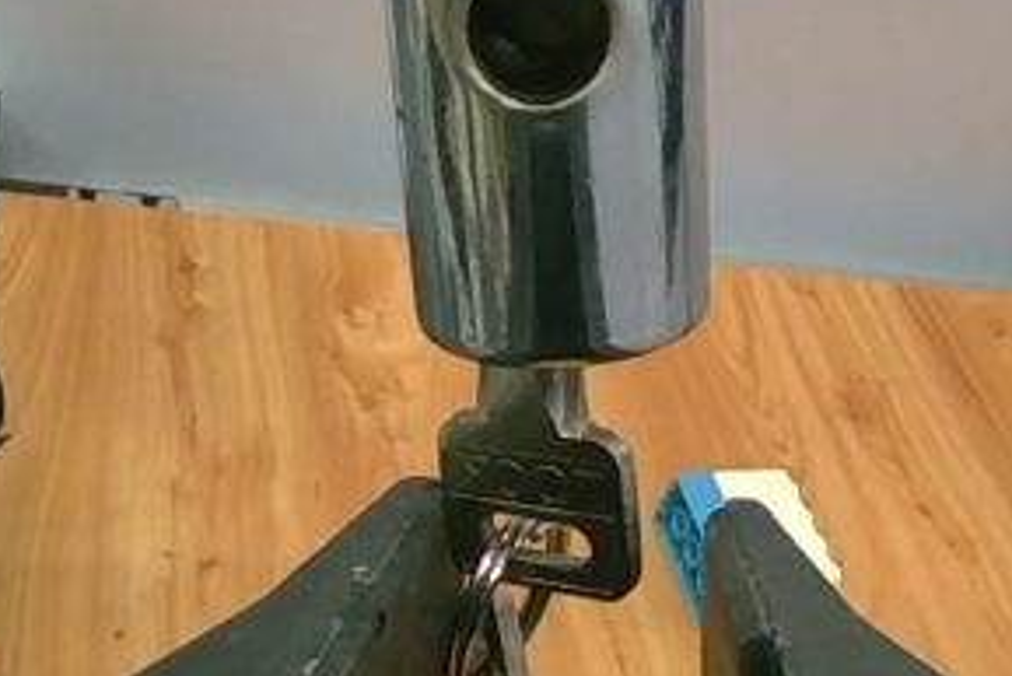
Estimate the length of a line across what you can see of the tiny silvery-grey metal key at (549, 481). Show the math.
True span ≈ 1.7 cm
Opposite edges: (446, 481), (635, 481)
Span in pixels = 635 - 446 = 189 px
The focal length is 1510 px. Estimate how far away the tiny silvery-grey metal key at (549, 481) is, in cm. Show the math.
Distance = focal length * true span / span in pixels = 1510 * 1.7 / 189 = 13.6 cm
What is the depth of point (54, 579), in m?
0.557
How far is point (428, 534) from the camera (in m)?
0.132
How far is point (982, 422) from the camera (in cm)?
82.0
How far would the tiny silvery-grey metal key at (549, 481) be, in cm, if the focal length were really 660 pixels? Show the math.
Distance = focal length * true span / span in pixels = 660 * 1.7 / 189 = 5.9 cm
